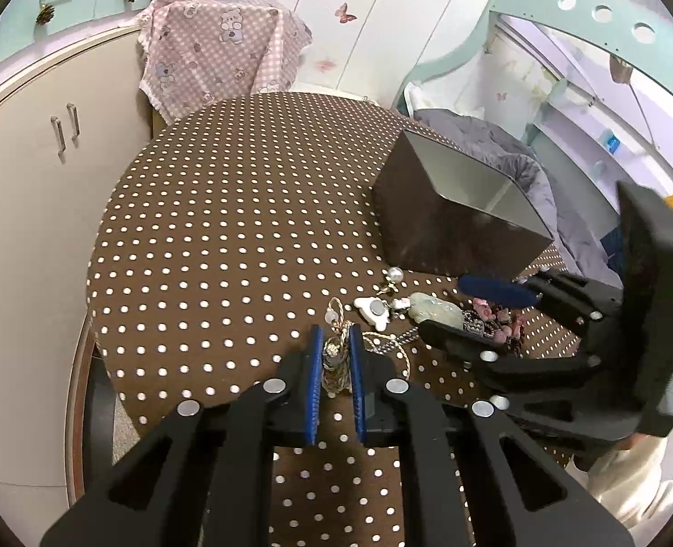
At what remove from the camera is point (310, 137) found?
277mm

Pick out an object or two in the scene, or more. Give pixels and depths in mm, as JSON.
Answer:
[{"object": "corded pendant", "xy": [334, 359], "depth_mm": 122}, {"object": "white bear charm", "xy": [374, 311], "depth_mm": 161}, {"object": "dotted tablecloth", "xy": [226, 237], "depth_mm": 166}, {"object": "pearl earring", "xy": [394, 273], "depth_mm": 183}]

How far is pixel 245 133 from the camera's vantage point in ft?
0.805

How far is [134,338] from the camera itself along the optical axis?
0.109 meters

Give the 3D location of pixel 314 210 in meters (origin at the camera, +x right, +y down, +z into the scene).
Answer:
(-0.016, -0.047, 0.205)

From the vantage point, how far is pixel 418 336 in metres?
0.167

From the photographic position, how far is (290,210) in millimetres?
198

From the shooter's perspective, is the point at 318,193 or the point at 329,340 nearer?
the point at 329,340

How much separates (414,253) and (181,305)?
0.151 metres

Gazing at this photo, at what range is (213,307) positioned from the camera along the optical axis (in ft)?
0.443

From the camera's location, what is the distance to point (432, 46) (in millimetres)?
1174

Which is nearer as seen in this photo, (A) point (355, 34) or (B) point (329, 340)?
(B) point (329, 340)

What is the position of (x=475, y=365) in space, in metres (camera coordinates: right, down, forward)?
(0.069, 0.046, 0.121)

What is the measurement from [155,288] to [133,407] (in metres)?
0.065

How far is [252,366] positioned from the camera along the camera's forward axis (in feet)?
0.410

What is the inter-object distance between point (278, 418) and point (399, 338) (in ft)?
0.361

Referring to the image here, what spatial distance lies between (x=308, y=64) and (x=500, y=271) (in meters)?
1.610

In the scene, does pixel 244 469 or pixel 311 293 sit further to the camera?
pixel 311 293
